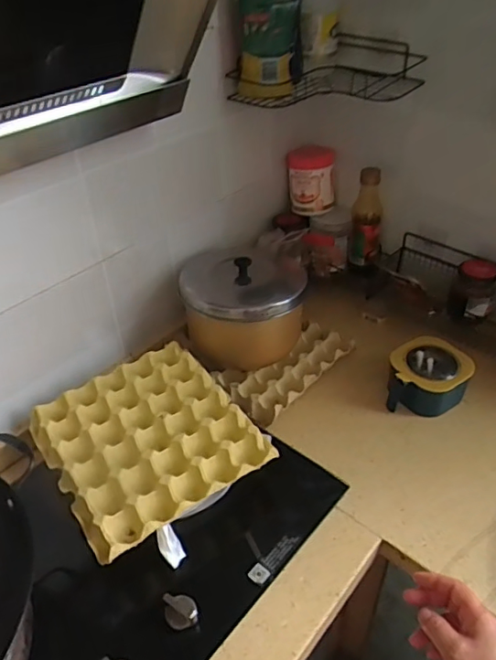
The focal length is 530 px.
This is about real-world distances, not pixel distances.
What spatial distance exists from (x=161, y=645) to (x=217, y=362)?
476mm

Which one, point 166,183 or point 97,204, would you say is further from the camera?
point 166,183

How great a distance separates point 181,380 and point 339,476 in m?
0.310

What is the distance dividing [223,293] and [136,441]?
0.329 meters

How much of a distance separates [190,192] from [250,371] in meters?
0.361

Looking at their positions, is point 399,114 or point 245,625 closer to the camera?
point 245,625

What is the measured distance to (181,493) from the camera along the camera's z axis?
2.466ft

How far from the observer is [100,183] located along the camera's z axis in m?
0.839

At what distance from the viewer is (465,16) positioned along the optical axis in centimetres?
84.4

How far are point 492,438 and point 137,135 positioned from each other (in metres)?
0.779

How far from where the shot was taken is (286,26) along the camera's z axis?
86.2 cm

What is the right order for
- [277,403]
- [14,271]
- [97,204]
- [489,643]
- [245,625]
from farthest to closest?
[277,403], [97,204], [14,271], [245,625], [489,643]

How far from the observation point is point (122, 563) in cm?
81.2

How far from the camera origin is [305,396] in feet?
3.240

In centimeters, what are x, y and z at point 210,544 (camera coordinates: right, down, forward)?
(-5.9, 34.3, 84.0)

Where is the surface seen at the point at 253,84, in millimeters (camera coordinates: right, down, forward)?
(9, -428, 915)

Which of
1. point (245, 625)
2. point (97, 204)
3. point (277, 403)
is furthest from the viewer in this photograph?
point (277, 403)

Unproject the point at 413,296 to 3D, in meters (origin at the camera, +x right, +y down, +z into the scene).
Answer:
(0.322, -0.065, 1.025)

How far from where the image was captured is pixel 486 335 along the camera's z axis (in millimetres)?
1002

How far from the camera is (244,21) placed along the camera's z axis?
845 millimetres

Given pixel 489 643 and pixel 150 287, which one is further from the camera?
pixel 150 287

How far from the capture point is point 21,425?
2.952ft

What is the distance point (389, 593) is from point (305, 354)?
18.03 inches
